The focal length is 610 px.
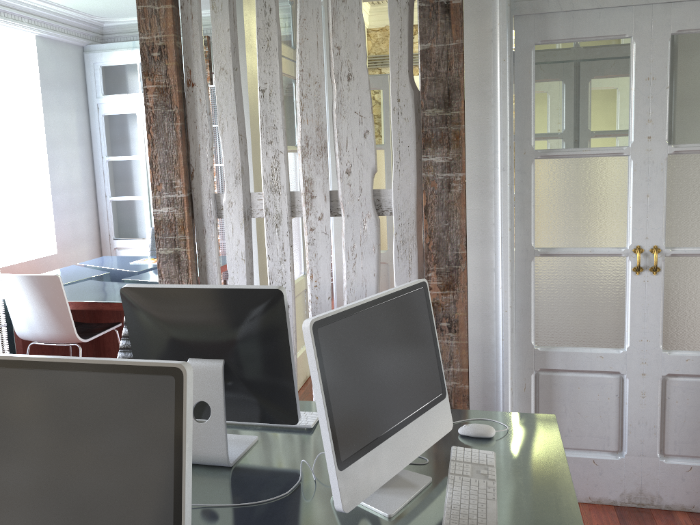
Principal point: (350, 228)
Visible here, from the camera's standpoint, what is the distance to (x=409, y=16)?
8.34 feet

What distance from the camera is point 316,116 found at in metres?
2.68

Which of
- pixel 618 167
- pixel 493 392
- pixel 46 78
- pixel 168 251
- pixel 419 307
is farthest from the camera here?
pixel 46 78

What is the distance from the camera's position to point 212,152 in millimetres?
2824

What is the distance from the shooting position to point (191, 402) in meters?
1.04

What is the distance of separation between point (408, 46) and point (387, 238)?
265 cm

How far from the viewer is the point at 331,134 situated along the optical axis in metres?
4.95

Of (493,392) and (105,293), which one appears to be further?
(105,293)

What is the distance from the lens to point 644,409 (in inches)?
100

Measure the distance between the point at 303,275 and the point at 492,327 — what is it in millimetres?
1864

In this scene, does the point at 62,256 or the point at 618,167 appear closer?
the point at 618,167

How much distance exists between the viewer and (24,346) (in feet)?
13.6

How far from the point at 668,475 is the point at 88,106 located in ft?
20.3

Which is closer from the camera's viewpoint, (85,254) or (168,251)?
(168,251)

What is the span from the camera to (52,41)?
5.96 m

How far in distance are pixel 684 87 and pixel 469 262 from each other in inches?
42.5

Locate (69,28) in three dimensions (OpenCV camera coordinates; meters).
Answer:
(-2.81, -2.00, 6.05)

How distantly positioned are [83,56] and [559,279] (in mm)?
5720

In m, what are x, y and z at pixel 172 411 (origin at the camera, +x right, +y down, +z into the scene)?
(-0.30, 0.31, 1.03)

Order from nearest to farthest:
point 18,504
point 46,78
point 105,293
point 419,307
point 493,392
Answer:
point 18,504 < point 419,307 < point 493,392 < point 105,293 < point 46,78

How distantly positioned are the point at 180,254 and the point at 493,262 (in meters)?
1.44

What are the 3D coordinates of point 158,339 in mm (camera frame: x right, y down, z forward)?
(-537, 310, 1696)

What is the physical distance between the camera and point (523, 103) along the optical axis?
8.16 ft
